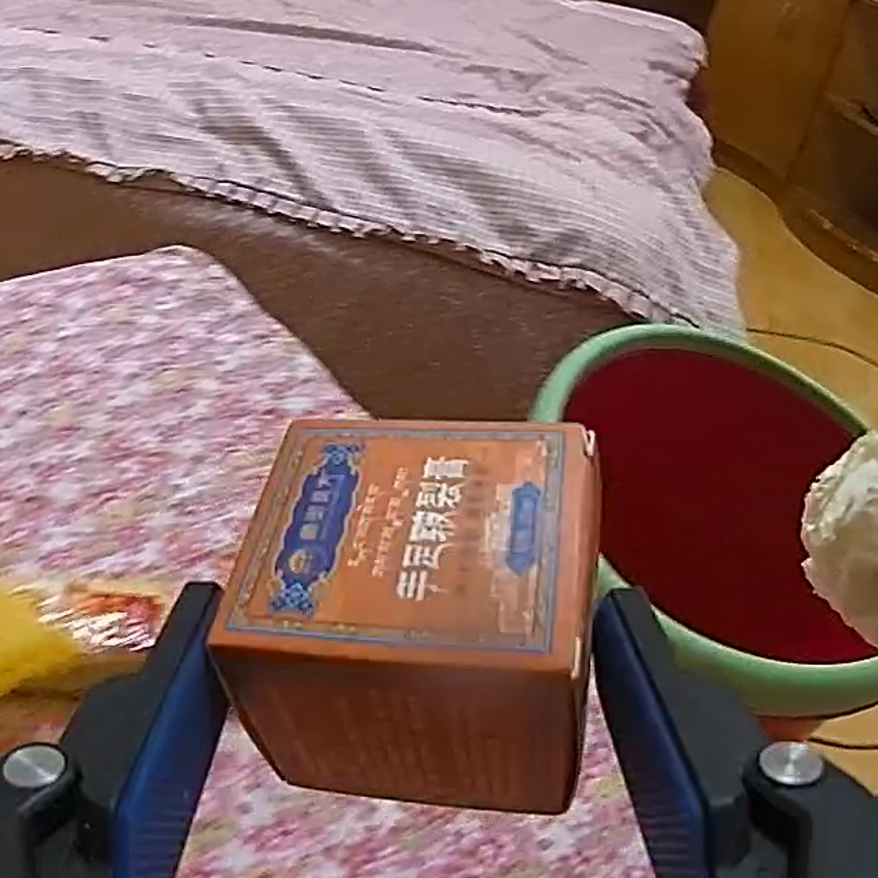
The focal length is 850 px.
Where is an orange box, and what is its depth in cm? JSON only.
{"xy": [401, 633], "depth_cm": 9.9}
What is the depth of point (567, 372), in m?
0.426
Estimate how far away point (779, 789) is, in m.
0.072
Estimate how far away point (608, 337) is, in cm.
45.2
